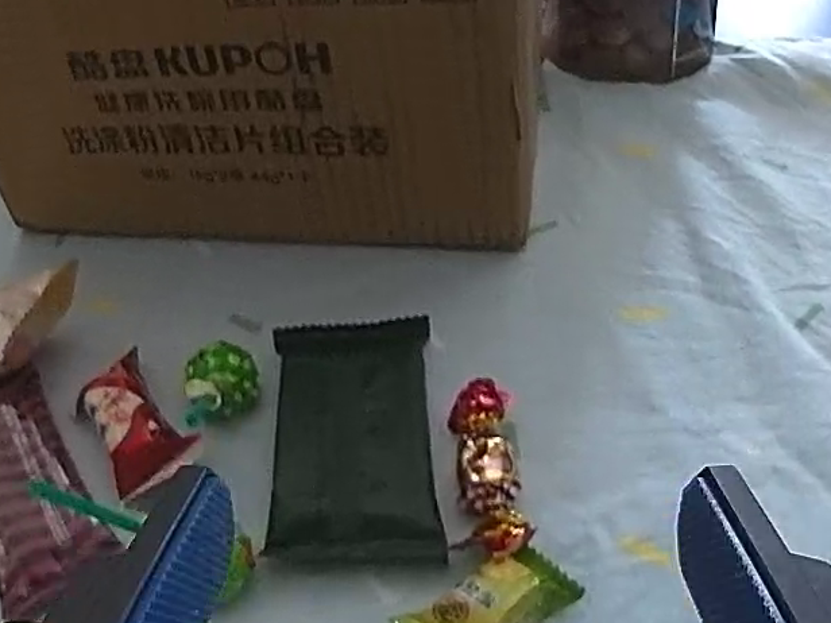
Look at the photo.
The vector from the yellow-green sachet located at (489, 614) to the foil-wrapped sweets located at (489, 465) has a length of 4 centimetres.
As far as I can tell, the foil-wrapped sweets are 22 centimetres from the camera.
The dark green bar measures 5 centimetres across.
Of the dark green bar and the yellow-green sachet, the camera is farther from the dark green bar.
